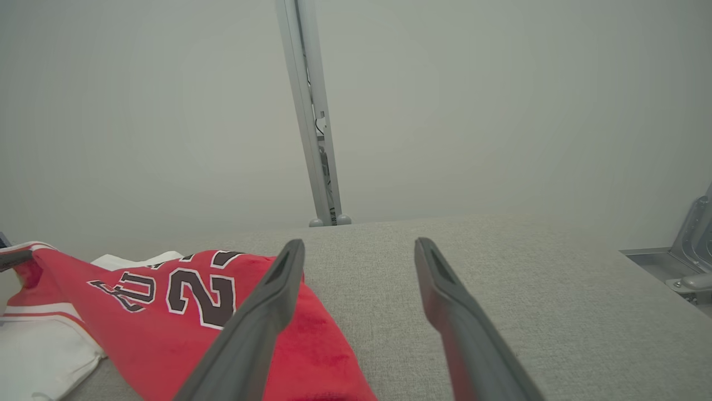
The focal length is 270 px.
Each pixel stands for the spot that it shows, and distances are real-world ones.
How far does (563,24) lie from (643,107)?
10.57 inches

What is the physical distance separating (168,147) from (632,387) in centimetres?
83.4

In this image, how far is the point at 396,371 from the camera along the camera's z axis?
0.640ft

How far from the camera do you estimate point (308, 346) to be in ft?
0.567

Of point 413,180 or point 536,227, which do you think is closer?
point 536,227

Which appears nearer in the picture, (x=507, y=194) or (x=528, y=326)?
(x=528, y=326)

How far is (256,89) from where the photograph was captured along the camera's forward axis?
58.5 cm

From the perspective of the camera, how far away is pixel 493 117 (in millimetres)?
603

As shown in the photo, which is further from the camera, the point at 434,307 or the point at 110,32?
the point at 110,32

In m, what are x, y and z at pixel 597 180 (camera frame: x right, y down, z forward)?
(0.590, -0.102, 0.654)

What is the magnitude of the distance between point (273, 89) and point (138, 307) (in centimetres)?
50.4

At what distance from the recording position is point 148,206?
0.715 metres

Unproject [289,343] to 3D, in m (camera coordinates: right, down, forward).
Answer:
(-0.043, 0.079, 0.178)

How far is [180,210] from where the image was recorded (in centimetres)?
72.0

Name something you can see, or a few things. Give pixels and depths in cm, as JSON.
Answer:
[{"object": "garment", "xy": [166, 312], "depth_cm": 22.7}]

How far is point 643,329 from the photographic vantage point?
0.207 meters

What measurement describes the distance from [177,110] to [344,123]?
1.227 feet

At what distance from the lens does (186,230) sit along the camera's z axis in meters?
0.746
